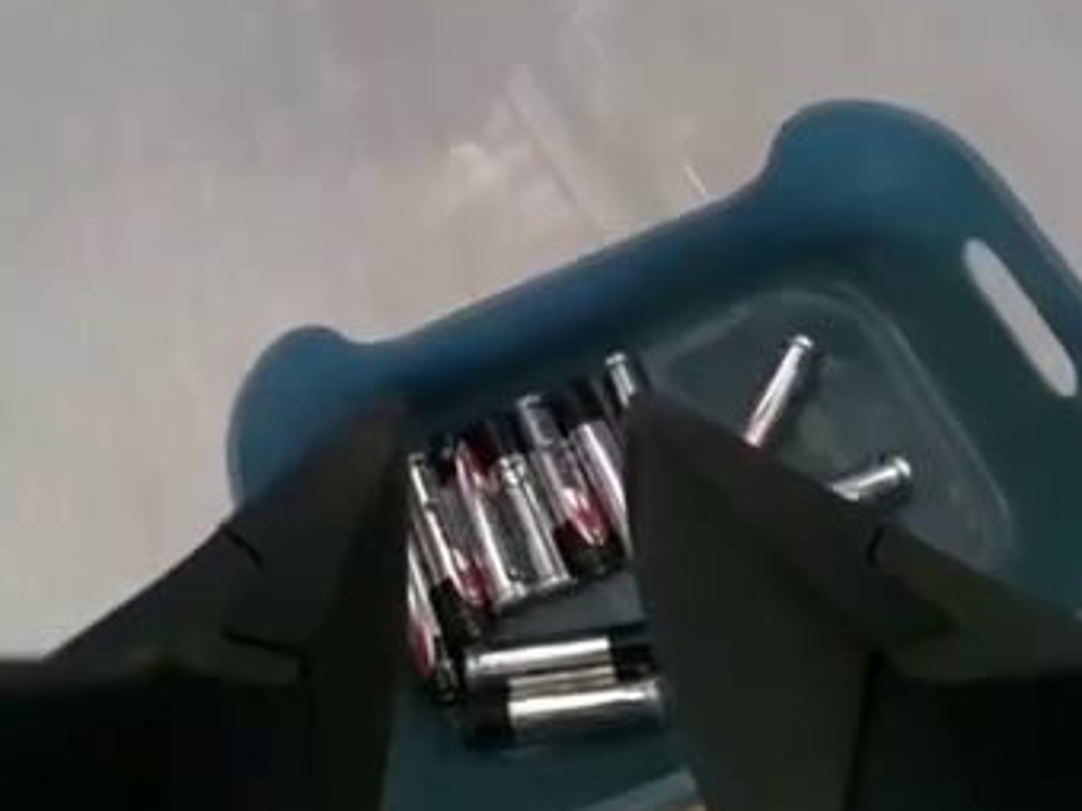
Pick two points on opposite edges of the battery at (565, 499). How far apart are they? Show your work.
True size: about 4.3 cm
Endpoints: (517, 404), (603, 572)
Size in pixels = sqrt((603 - 517)^2 + (572 - 404)^2) = 189 px
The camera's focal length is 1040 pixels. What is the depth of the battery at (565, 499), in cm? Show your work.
Depth = focal length * true size / size in pixels = 1040 * 4.3 / 189 = 23.7 cm
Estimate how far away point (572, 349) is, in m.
0.244
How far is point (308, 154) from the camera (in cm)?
31.0
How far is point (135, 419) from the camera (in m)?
0.284
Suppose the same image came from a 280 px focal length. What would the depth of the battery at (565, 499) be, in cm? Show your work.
Depth = focal length * true size / size in pixels = 280 * 4.3 / 189 = 6.4 cm
